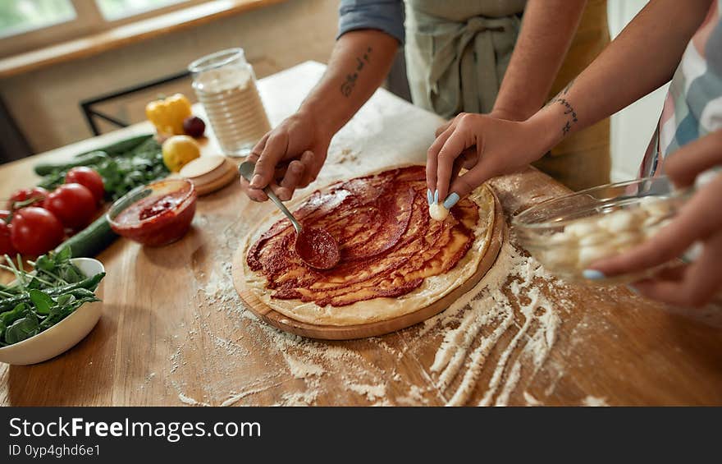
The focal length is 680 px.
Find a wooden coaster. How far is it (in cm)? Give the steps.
Location: (371, 326)
Endpoints: (262, 319), (494, 262)
Span in the image = √((494 − 262)² + (319 − 262)²) = 239 px
Actual span ≈ 25.1 cm
Depth = focal length × actual span / span in the image = 680 × 25.1 / 239 = 71.4 cm
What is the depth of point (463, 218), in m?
0.798
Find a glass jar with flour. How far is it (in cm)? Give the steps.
Location: (230, 100)
Endpoints: (214, 53), (249, 153)
Span in the image = √((249 − 214)² + (153 − 53)²) = 106 px
Actual span ≈ 17.7 cm
Depth = focal length × actual span / span in the image = 680 × 17.7 / 106 = 113.5 cm
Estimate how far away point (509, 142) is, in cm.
73.2
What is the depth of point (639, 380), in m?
0.586
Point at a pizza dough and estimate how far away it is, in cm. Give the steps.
Location: (372, 254)
Endpoints: (247, 282), (493, 222)
Span in the image = √((493 − 247)² + (282 − 222)²) = 253 px
Actual span ≈ 29.2 cm
Depth = focal length × actual span / span in the image = 680 × 29.2 / 253 = 78.5 cm
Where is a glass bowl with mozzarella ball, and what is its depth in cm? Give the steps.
Location: (598, 225)
Endpoints: (523, 246), (690, 195)
Span in the image = √((690 − 523)² + (246 − 195)²) = 175 px
Actual span ≈ 14.9 cm
Depth = focal length × actual span / span in the image = 680 × 14.9 / 175 = 57.9 cm
